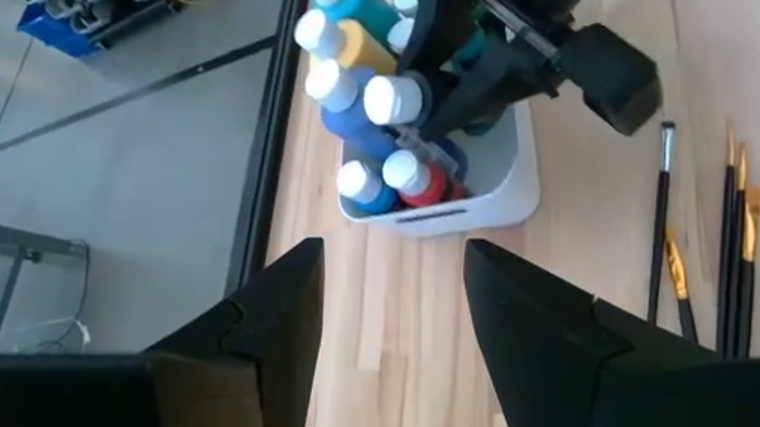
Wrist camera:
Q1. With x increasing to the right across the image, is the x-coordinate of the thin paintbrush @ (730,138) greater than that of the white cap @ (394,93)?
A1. yes

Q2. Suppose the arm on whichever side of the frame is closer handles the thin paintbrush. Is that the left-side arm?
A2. no

